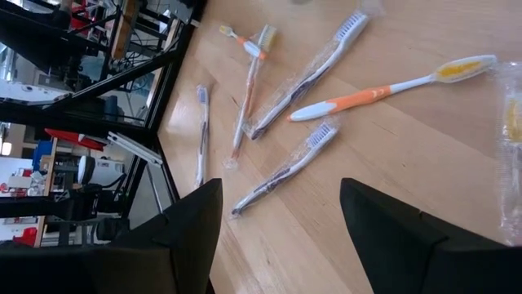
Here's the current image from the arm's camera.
Prompt: I need to line up with the orange-and-white toothbrush at 462,69. How far sideways? Use inches. Return JSON. Count right as positive.
Response: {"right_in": 5}

Prompt: Is the orange-and-white toothbrush at 462,69 still farther away than 1 inch along the line the tool tip is pointing? Return JSON.
Response: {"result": true}

Prompt: Camera frame question: should the TCP go up or down to point at the orange-and-white toothbrush at 462,69? Return JSON.
Response: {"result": "up"}

